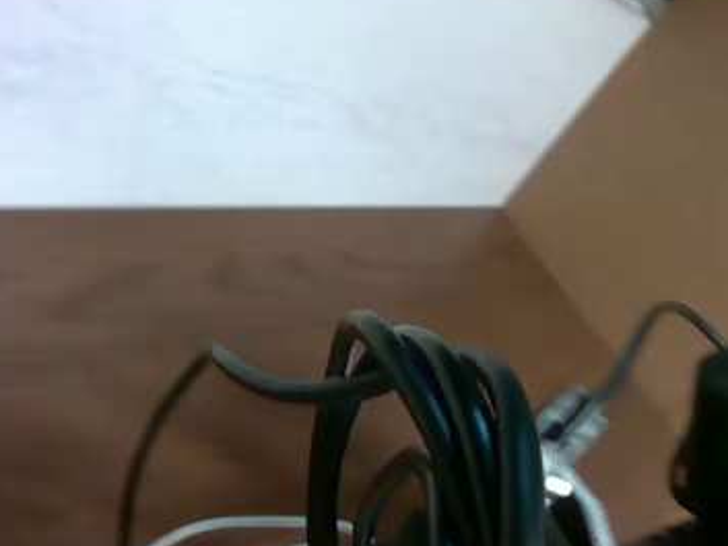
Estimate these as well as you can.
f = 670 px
In terms of depth, which comes first from the camera: pixel (671, 202) or pixel (518, 207)? Reply in plain English.
Comparing how far pixel (671, 202) and pixel (518, 207) are from the camera, the nearer is pixel (671, 202).
Report the depth value at pixel (283, 501). Reply in plain English.
Pixel (283, 501) lies at roughly 51.9 cm from the camera.
Tell me the distance from the viewpoint to pixel (450, 268). Reply in plain English.
Pixel (450, 268) is at a depth of 87.5 cm.
How far is it from pixel (518, 207) over to pixel (11, 89)? Reply in plain English.
Pixel (518, 207) and pixel (11, 89) are 71.4 cm apart.
which one closer to camera, pixel (174, 526) or pixel (597, 252)? Reply in plain English.
Weighing pixel (174, 526) against pixel (597, 252) for camera distance, the nearer is pixel (174, 526).
Please tell me the depth of pixel (11, 89) as seen from the camera. Reply in plain English.
The camera is separated from pixel (11, 89) by 51.0 cm.
Distance from pixel (671, 202) to pixel (450, 268)? Reply in plain English.
The distance from pixel (450, 268) to pixel (671, 202) is 31.4 cm.
